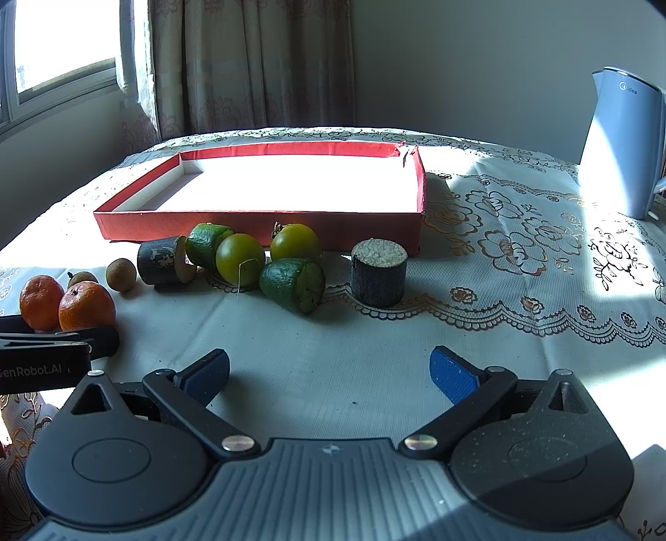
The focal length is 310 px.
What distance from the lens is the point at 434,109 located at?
1.048 metres

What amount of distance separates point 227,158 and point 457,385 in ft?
1.255

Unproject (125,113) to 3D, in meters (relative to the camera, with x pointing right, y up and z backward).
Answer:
(-0.570, 0.459, -0.645)

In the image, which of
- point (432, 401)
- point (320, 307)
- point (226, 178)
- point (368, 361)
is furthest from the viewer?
point (226, 178)

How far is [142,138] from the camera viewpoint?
67.2 centimetres

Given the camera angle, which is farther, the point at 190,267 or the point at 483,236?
the point at 483,236

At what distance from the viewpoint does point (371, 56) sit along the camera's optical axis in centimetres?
103.6

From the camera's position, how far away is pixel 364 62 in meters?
1.065

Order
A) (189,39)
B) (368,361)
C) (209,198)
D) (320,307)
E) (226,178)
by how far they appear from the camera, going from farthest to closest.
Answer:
1. (189,39)
2. (226,178)
3. (209,198)
4. (320,307)
5. (368,361)

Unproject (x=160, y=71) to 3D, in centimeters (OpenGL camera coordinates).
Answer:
(-42.9, 52.0, -57.3)

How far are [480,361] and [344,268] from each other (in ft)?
0.366

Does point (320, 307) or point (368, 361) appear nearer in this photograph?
point (368, 361)

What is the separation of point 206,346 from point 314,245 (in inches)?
3.65

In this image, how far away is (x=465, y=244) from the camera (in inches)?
9.42

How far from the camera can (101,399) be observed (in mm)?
70

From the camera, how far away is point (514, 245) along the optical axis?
0.237 m

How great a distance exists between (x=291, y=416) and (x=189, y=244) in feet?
0.460

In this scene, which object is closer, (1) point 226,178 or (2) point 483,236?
(2) point 483,236

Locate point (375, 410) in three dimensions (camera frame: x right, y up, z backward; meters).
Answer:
(0.021, -0.061, -0.133)

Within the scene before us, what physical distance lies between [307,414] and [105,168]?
0.933 meters

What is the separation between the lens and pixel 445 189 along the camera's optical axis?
12.98 inches

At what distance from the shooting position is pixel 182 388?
87 mm

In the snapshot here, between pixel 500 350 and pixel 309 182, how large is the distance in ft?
0.851
